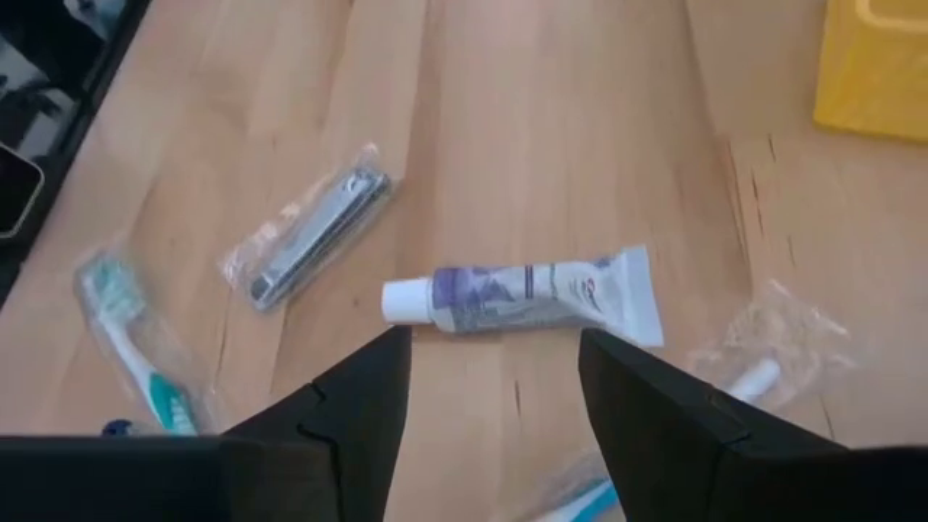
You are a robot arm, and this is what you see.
**Question:** How far does the bagged nail clipper seen at (x=276, y=261) extend at its longest? Tell me briefly.
**Answer:** About 3.2 inches.

**Question:** I need to know which is nearer the camera, the white toothpaste tube seen at (x=471, y=299) or the toothbrush seen at (x=113, y=299). Answer in a sentence.
**Answer:** The white toothpaste tube sits closer.

